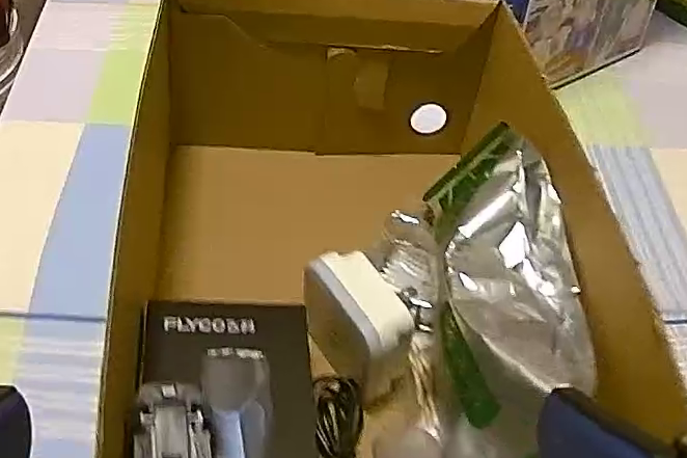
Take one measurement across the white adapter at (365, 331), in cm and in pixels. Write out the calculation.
Actual size ≈ 7.1 cm
Edge pixels: (309, 263), (400, 373)
Apparent size = sqrt((400 - 309)^2 + (373 - 263)^2) = 143 px
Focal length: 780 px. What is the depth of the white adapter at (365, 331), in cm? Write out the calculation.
Depth = focal length * actual size / apparent size = 780 * 7.1 / 143 = 38.7 cm
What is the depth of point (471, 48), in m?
0.482
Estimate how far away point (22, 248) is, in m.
0.457
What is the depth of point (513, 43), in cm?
44.6
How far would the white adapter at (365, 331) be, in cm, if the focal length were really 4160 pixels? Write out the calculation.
Depth = focal length * actual size / apparent size = 4160 * 7.1 / 143 = 206.5 cm
